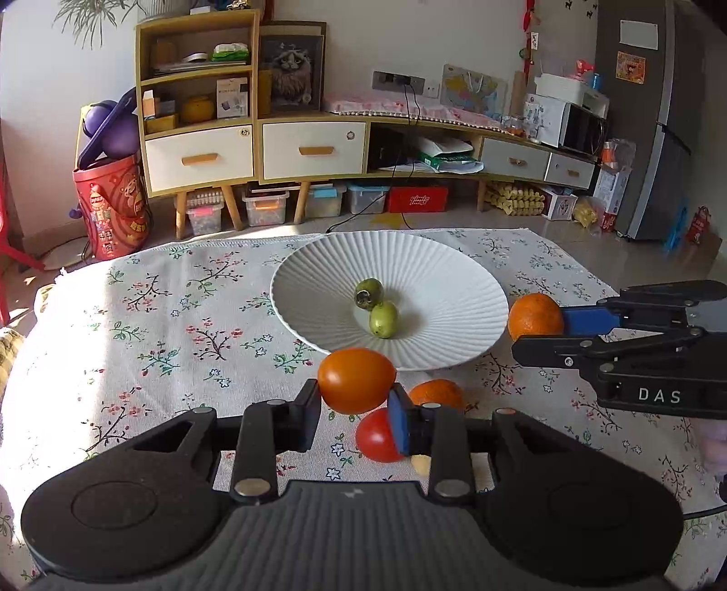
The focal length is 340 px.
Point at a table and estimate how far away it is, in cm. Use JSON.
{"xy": [159, 328], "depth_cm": 27.9}
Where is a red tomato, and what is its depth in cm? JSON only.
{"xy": [376, 437], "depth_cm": 19.3}
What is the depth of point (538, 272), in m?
0.438
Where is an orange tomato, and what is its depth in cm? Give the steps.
Position in the image: (356, 380)
Edges: (317, 381), (394, 381)
Size in pixels = 394 − 317 = 77 px
True size ≈ 3.3 cm
Distance from the camera = focal length × true size ÷ size in pixels = 340 × 3.3 ÷ 77 = 14.6 cm
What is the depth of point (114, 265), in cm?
32.2
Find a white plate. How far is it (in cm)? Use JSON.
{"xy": [455, 328], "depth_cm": 28.3}
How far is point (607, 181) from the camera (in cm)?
149.3
